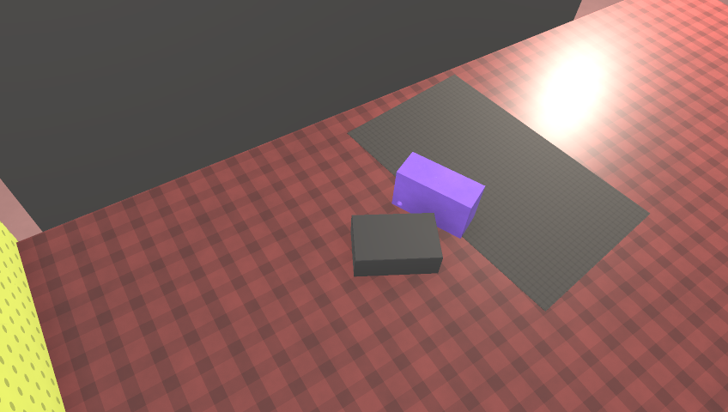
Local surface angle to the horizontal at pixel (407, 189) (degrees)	90
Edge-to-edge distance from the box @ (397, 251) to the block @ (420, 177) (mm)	10
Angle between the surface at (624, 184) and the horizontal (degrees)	0
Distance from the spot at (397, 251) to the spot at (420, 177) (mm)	119
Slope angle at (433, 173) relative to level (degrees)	0
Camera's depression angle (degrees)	52
